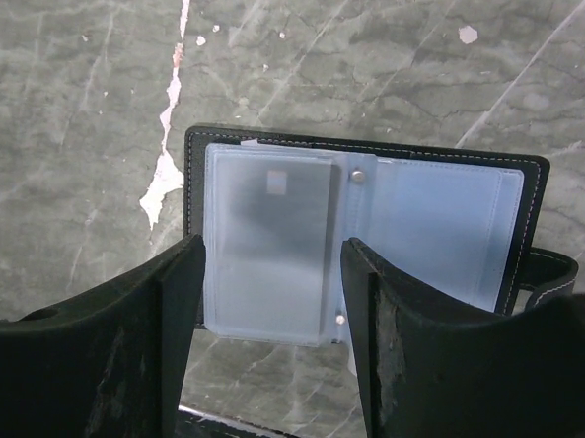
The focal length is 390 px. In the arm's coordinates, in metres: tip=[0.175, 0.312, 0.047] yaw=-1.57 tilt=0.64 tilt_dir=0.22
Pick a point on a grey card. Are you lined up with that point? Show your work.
Grey card: pixel (271, 221)
Where the gripper would land, going straight down: (289, 221)
Offset right in the picture ~ -0.008 m
Offset up in the picture ~ -0.001 m
Picture right, in the arm's axes = (cos(yaw), sin(yaw)) = (cos(-1.57), sin(-1.57)) = (0.001, -1.000)
Picture up, in the arm's axes = (-sin(yaw), cos(yaw)) = (1.000, 0.001)
Move = offset right * picture right + offset up * picture up = -0.008 * (0.001, -1.000) + (-0.001) * (1.000, 0.001) = (-0.001, 0.008) m
New position = tip + move = (0.175, 0.312) + (-0.001, 0.008) = (0.174, 0.320) m
Distance to move = sqrt((-0.001)**2 + 0.008**2) = 0.008 m
Lined up (within 0.02 m)? 0.008 < 0.02, so yes
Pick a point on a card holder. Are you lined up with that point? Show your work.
Card holder: pixel (364, 153)
Where the gripper would land, going straight down: (289, 221)
Offset right in the picture ~ 0.032 m
Offset up in the picture ~ 0.030 m
Picture right, in the arm's axes = (cos(yaw), sin(yaw)) = (cos(-1.57), sin(-1.57)) = (0.001, -1.000)
Picture up, in the arm's axes = (-sin(yaw), cos(yaw)) = (1.000, 0.001)
Move = offset right * picture right + offset up * picture up = 0.032 * (0.001, -1.000) + 0.030 * (1.000, 0.001) = (0.030, -0.032) m
New position = tip + move = (0.175, 0.312) + (0.030, -0.032) = (0.205, 0.280) m
Distance to move = sqrt(0.030**2 + (-0.032)**2) = 0.044 m
Lined up (within 0.02 m)? 0.044 >= 0.02, so no
